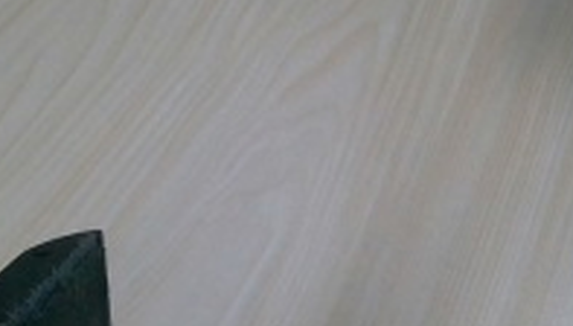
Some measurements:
**Question:** I'd like the distance from the camera to the spot at pixel (271, 231).
**Answer:** about 9.7 in

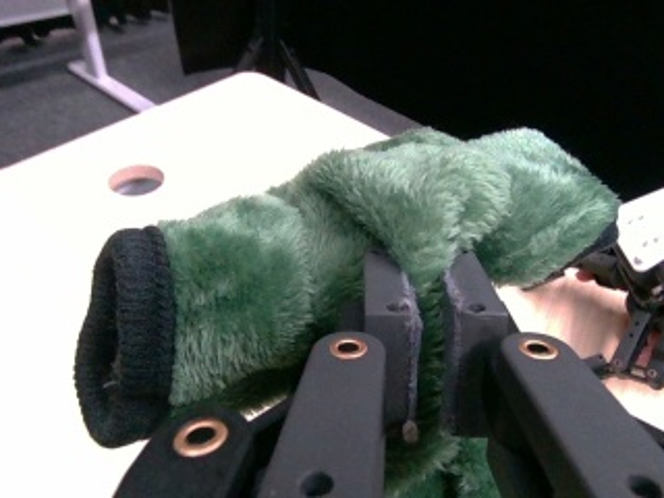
**Question:** I'd like the distance from the camera to the spot at pixel (285, 67).
**Answer:** about 64.0 in

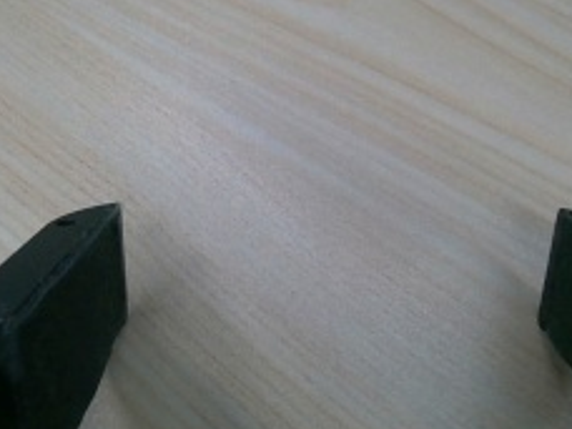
**Question:** I'd like the distance from the camera to the spot at pixel (89, 28).
**Answer:** about 5.4 in

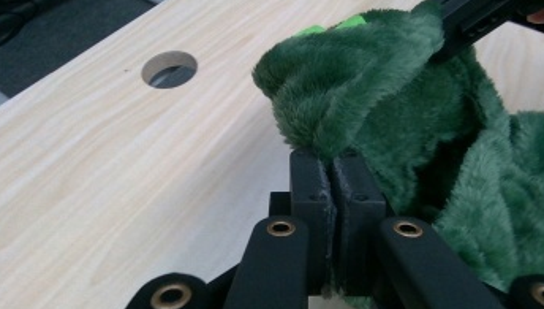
**Question:** I'd like the distance from the camera to the spot at pixel (287, 167).
**Answer:** about 9.9 in

